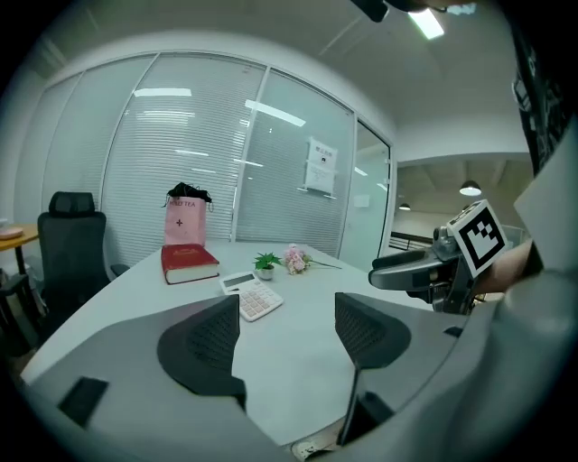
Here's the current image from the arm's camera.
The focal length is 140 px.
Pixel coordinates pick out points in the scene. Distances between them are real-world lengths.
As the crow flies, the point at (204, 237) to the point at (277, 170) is 74.3cm.
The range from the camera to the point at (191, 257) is 43.2cm.
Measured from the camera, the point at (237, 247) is 83.5cm away.
